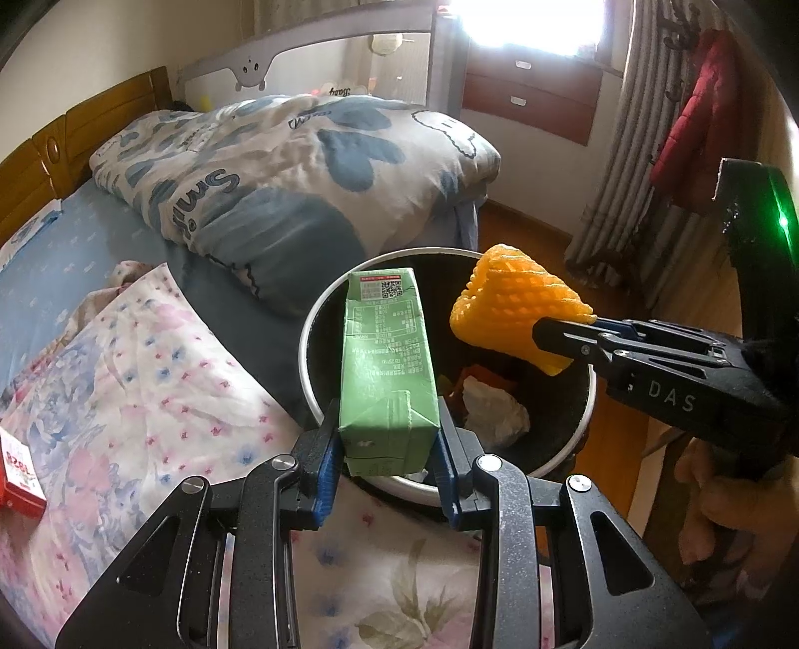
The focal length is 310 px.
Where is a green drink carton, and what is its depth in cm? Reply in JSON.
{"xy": [389, 402], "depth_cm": 9.6}
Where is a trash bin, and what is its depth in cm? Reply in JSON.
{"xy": [559, 404], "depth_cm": 19.5}
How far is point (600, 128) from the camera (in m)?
0.87
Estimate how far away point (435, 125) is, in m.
0.46
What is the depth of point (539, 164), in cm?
119.5
